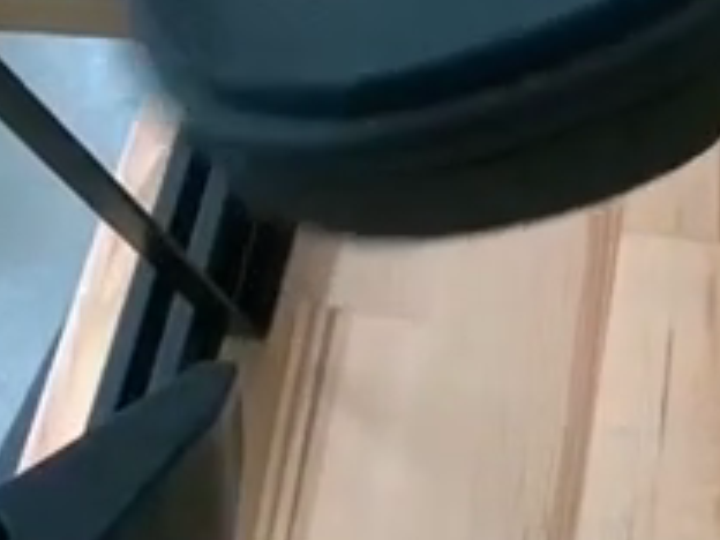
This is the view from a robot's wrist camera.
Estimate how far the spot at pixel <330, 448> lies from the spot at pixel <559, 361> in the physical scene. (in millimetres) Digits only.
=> 59
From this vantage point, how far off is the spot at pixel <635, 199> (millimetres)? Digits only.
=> 281
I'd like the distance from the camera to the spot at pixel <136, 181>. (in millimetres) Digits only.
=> 296
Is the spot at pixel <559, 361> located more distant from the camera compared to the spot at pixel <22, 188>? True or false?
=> false
